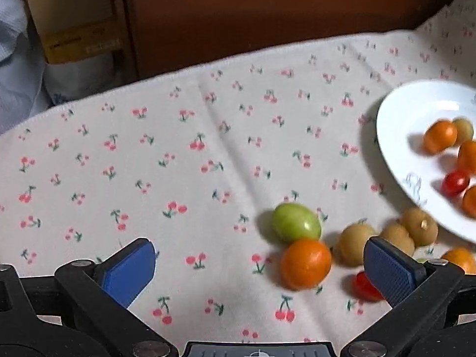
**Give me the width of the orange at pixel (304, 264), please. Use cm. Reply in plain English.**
To fit around the orange at pixel (304, 264), the fingers should spread 3.2 centimetres.

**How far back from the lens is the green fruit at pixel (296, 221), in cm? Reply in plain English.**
Measured from the camera, the green fruit at pixel (296, 221) is 24.1 centimetres away.

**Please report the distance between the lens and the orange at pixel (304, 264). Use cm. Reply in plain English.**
In camera coordinates, the orange at pixel (304, 264) has a depth of 21.6 centimetres.

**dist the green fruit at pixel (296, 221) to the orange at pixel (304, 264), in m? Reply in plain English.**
Between the green fruit at pixel (296, 221) and the orange at pixel (304, 264), the distance is 0.033 metres.

